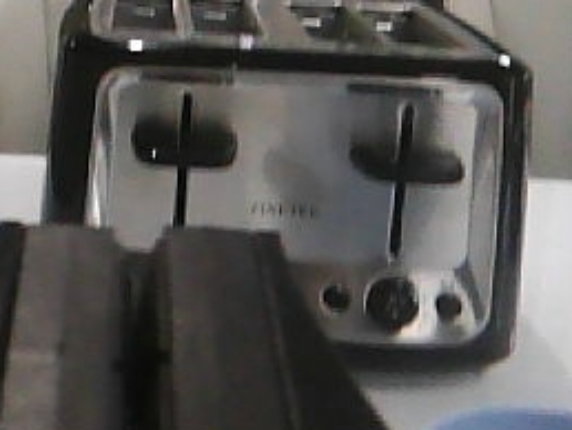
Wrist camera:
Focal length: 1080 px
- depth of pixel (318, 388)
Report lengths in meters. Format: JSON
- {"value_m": 0.092}
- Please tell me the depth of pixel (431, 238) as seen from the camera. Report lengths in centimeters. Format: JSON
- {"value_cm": 60.2}
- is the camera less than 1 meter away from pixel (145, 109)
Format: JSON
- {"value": true}
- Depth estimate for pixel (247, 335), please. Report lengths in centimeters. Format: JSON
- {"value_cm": 9.8}
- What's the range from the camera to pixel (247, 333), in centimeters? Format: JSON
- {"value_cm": 9.8}
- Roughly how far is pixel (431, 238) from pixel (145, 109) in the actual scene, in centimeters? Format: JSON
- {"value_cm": 16.7}
